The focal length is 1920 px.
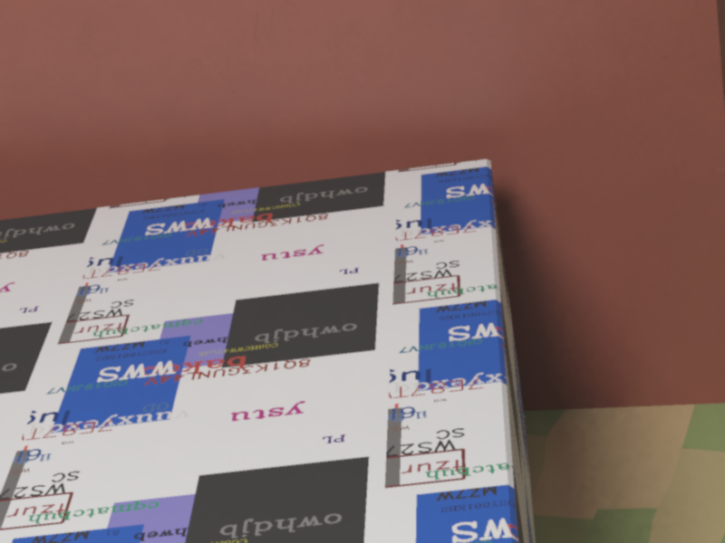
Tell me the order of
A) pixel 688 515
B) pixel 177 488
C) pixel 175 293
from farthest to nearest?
pixel 688 515 > pixel 175 293 > pixel 177 488

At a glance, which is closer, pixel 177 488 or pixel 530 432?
pixel 177 488

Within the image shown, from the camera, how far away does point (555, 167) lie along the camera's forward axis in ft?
1.325

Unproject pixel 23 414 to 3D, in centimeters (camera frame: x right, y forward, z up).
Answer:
(-5.7, 32.3, -2.4)

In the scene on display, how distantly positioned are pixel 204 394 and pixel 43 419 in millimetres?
27

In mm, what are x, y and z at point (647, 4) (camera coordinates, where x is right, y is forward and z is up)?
(57, 385, 54)

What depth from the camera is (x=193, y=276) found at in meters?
0.363

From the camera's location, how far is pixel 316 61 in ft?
1.321

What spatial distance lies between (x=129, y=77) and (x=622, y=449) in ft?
0.435

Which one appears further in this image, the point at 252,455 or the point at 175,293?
the point at 175,293

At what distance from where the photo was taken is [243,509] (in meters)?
0.285

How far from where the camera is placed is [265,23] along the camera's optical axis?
0.401m

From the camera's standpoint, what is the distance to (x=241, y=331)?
0.339 m

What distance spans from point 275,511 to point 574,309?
14.9 cm

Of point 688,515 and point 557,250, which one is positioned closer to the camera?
point 688,515

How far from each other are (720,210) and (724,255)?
0.035 ft

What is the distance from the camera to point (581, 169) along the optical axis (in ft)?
1.322

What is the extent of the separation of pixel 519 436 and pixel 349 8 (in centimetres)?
9.9

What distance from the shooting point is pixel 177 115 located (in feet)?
1.358

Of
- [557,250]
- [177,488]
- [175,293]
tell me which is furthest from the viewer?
[557,250]

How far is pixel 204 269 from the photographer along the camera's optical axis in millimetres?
366

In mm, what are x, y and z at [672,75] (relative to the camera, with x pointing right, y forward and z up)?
(63, 390, 40)

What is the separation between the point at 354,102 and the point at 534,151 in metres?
0.039
